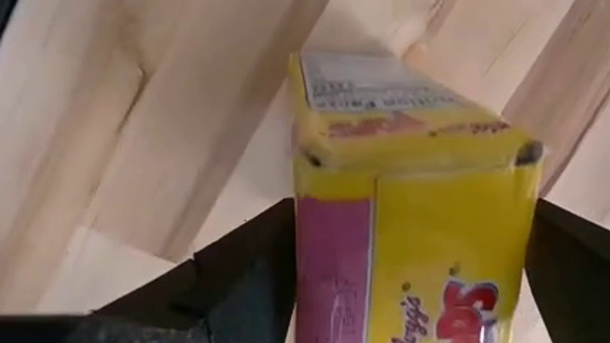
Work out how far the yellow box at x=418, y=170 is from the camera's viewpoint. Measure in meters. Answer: 0.078 m
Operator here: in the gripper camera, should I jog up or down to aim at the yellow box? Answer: Up
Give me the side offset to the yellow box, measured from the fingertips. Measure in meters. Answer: Left 0.003 m
